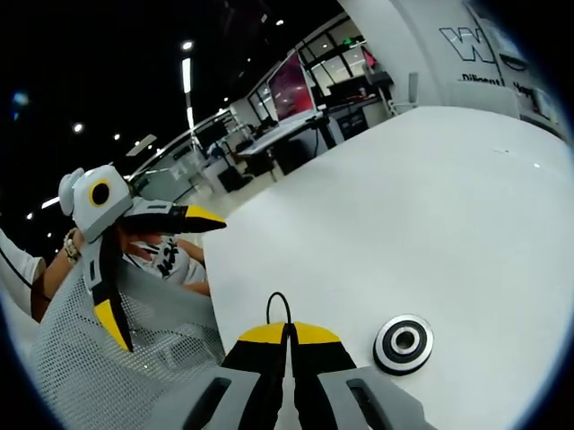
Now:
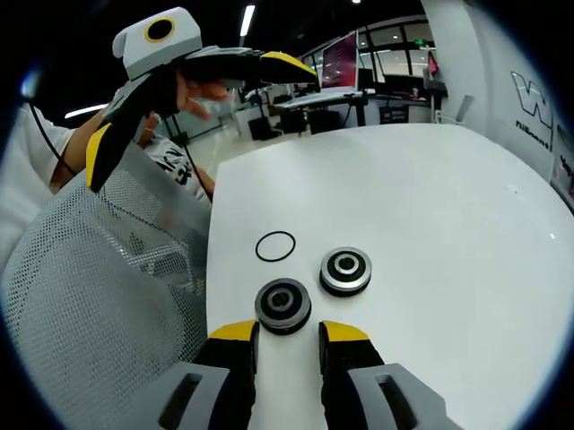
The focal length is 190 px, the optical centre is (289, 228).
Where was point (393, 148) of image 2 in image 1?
[377, 160]
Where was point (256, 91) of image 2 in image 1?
[215, 144]
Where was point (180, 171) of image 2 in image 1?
[166, 250]
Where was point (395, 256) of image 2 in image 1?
[441, 295]
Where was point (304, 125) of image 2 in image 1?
[271, 163]
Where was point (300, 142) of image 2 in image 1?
[279, 187]
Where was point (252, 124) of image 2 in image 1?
[222, 177]
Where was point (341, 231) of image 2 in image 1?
[372, 290]
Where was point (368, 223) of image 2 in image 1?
[397, 267]
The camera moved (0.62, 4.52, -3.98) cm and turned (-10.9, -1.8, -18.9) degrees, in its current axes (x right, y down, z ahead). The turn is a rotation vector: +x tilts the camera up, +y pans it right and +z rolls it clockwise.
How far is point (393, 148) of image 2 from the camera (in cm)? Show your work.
Same point in image 1: (377, 160)
Lens distortion: too large to triangulate
Estimated depth: about 35.2 cm
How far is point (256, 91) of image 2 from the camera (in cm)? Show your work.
Same point in image 1: (215, 144)
Lens distortion: too large to triangulate
Estimated depth: about 259.3 cm
